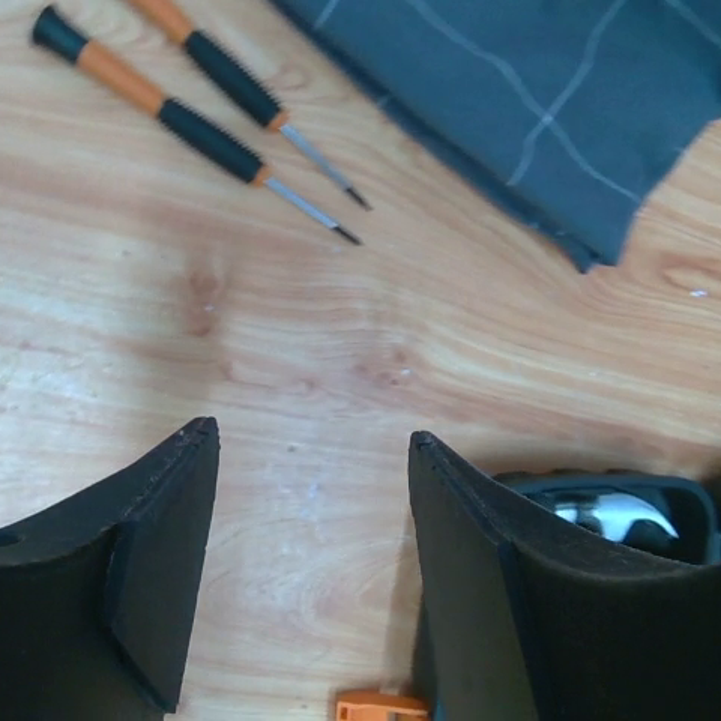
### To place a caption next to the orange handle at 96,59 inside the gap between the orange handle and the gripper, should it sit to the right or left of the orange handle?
Right.

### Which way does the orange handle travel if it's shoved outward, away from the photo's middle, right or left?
Left.

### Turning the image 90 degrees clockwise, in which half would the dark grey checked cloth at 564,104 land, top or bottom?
Bottom.

